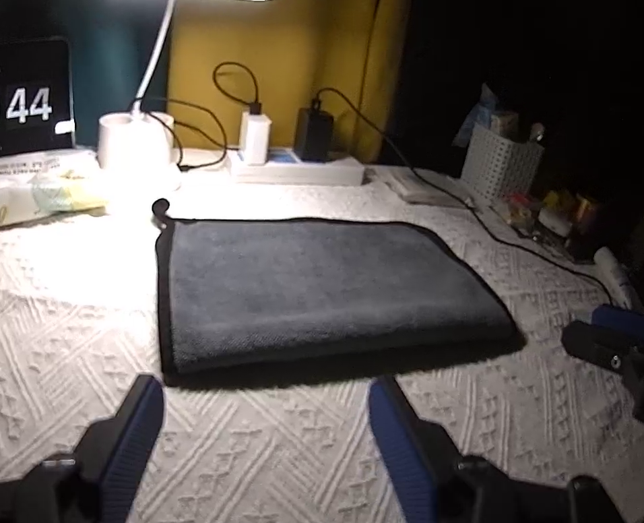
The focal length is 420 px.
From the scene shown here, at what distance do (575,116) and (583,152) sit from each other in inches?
3.39

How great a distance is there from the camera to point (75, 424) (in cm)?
19.0

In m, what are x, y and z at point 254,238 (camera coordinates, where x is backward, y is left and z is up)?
(-0.387, 0.063, 0.022)

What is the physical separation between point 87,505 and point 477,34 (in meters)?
0.737

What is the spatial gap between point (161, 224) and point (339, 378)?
23.2 cm

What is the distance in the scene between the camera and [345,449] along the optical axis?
228mm

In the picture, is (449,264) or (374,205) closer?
(449,264)

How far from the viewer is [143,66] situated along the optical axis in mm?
455

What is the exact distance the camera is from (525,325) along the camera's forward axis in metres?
0.376

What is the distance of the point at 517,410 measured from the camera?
28.1cm

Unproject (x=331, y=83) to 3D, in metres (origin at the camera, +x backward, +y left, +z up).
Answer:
(-0.547, -0.020, 0.252)

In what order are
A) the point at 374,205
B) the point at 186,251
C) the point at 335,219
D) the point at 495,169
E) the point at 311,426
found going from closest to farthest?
the point at 311,426 → the point at 186,251 → the point at 335,219 → the point at 374,205 → the point at 495,169

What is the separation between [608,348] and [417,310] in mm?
173

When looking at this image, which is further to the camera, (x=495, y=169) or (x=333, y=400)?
(x=495, y=169)

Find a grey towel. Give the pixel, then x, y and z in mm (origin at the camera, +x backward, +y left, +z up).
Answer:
(326, 289), at (-339, -4, -23)

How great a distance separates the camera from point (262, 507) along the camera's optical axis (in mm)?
185

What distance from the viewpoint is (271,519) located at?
7.10 inches

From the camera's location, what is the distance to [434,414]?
264mm
